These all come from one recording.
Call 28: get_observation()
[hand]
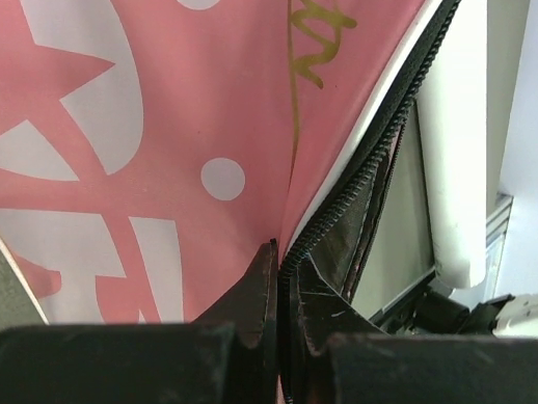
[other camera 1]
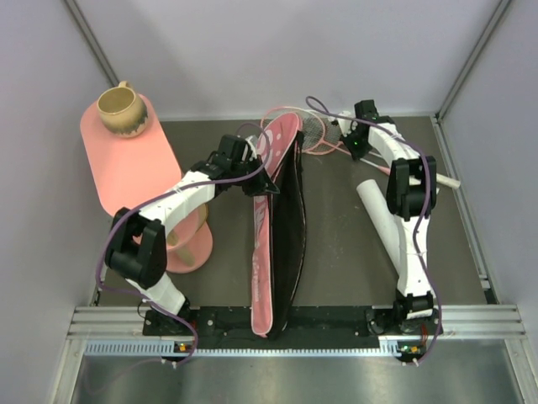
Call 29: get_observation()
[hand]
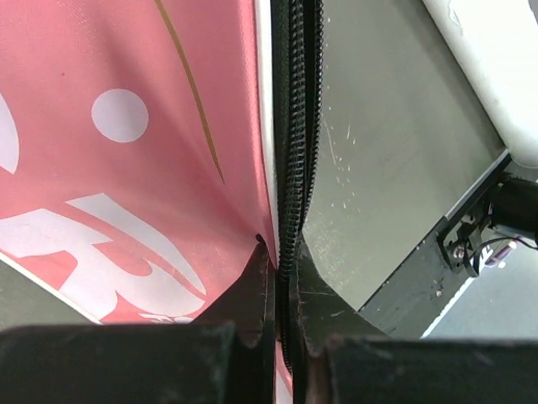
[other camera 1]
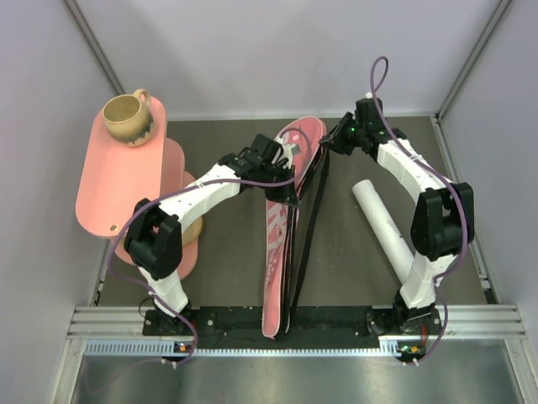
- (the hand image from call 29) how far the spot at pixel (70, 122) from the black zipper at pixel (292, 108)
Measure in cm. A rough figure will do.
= 16
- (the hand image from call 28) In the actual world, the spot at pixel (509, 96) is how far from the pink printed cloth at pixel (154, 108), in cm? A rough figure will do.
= 56
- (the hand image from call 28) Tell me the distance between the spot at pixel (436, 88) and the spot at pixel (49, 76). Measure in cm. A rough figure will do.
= 32
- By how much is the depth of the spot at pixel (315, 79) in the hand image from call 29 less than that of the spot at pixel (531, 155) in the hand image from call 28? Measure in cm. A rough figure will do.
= 58
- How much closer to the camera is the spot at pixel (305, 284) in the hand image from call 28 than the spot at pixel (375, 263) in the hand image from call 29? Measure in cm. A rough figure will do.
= 29
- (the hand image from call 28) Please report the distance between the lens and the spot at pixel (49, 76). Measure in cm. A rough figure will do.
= 20
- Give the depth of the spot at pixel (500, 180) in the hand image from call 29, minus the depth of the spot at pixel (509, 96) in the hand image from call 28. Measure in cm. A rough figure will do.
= -12
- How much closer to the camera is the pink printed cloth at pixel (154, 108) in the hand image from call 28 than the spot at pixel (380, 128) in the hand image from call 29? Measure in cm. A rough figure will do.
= 13
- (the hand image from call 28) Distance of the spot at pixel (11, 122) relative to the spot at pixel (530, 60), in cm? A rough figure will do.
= 69
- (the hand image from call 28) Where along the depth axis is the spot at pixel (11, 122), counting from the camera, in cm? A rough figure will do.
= 20
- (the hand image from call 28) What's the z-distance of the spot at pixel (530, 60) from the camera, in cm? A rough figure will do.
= 60
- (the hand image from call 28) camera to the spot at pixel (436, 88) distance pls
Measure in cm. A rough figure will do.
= 37
